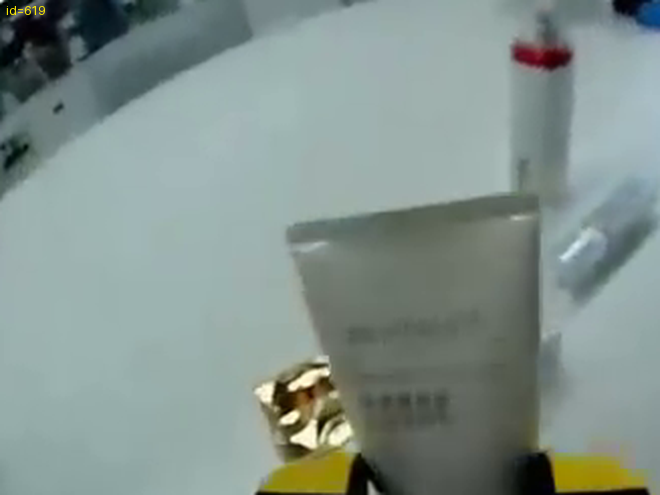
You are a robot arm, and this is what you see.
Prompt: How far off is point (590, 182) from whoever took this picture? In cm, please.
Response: Around 32.1cm.

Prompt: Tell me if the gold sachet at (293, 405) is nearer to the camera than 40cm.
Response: Yes.

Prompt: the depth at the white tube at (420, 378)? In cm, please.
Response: The white tube at (420, 378) sits about 7.8cm away.

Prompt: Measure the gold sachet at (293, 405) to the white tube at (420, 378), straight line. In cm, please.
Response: About 18.9cm.

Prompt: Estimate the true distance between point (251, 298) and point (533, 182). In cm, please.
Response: roughly 23.7cm

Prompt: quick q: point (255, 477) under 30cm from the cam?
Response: Yes.

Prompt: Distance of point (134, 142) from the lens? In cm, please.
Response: 69.6cm.

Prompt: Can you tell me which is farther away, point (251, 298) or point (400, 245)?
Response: Point (251, 298) is the more distant one.

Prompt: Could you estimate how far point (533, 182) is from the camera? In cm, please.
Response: About 30.2cm.

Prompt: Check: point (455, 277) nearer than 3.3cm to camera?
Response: No.

